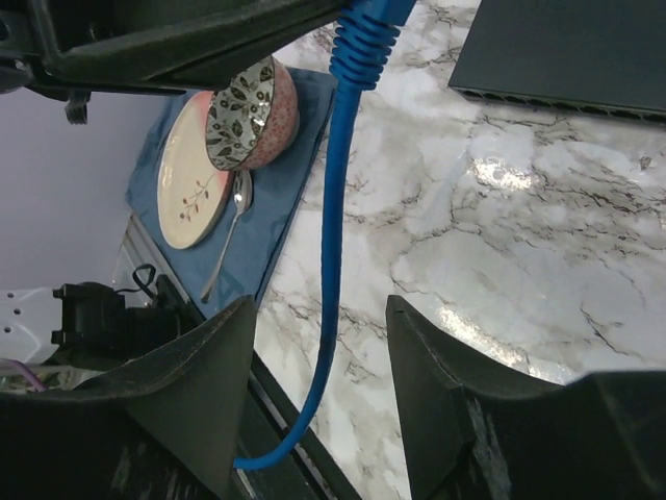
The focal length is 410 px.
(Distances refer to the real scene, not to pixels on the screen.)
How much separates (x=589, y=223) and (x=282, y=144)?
0.251 metres

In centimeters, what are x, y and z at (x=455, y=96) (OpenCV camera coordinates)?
(8.2, -10.7, 27.9)

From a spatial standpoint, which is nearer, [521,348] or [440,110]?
[521,348]

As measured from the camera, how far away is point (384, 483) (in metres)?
0.281

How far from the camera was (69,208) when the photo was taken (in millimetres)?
647

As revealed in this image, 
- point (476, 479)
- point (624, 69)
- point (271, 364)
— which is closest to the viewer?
point (476, 479)

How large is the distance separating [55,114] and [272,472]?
0.566 meters

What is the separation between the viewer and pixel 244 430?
40.1 cm

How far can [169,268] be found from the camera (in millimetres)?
564

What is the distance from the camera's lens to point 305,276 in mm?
366

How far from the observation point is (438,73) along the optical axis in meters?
0.291

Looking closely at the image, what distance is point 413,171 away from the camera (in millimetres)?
296

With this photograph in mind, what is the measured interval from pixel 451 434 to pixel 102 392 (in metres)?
0.059

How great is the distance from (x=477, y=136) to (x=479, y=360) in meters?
0.211

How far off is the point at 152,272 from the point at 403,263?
0.373 m

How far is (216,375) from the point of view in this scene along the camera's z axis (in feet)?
0.334

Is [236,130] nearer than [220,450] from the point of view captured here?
No

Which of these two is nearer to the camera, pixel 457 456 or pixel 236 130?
pixel 457 456

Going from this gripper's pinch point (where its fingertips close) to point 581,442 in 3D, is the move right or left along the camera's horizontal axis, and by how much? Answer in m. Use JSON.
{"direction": "right", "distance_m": 0.030}

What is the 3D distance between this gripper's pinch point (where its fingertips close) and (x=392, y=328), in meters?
0.028

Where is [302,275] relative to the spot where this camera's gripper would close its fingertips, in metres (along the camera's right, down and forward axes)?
(-0.024, 0.001, 0.221)

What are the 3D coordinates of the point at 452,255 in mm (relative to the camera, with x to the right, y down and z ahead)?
(76, 2, 266)

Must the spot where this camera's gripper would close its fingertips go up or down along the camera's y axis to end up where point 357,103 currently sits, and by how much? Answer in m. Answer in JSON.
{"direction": "up", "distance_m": 0.053}

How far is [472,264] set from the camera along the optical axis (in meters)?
0.255

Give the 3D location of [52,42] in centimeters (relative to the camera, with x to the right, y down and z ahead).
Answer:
(-6.8, -5.1, 9.7)

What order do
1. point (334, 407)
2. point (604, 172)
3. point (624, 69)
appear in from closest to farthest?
point (624, 69)
point (604, 172)
point (334, 407)

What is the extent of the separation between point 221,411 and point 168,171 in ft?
1.815
